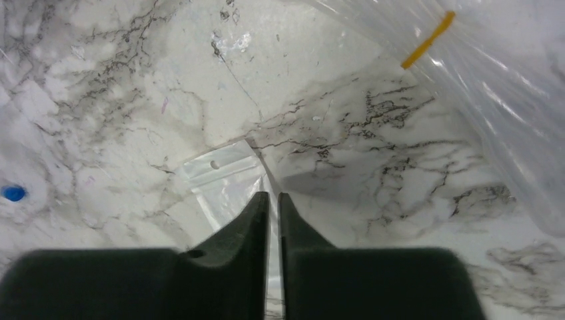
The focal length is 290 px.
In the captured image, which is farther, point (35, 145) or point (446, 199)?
point (35, 145)

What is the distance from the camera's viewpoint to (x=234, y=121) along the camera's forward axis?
153 mm

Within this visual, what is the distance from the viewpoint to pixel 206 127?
16.2cm

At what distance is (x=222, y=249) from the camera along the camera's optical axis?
0.252 feet

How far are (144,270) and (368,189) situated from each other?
0.403 ft

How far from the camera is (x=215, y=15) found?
13.2 centimetres

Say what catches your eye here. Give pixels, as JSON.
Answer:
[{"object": "clear plastic packet", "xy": [219, 179]}]

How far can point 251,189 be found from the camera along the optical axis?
16.8cm

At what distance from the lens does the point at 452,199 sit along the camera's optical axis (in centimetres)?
12.8

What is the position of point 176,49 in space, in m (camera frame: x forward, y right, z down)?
(0.147, -0.055, -0.057)

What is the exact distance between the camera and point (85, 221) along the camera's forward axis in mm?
260

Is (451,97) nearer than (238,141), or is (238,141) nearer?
(451,97)

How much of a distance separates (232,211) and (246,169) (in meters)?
0.03

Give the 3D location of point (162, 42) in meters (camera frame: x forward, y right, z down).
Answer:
(0.148, -0.063, -0.062)

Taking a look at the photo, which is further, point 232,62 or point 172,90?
point 172,90

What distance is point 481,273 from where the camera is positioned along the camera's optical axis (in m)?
0.14

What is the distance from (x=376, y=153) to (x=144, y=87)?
0.438ft

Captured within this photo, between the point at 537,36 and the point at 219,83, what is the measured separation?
127mm
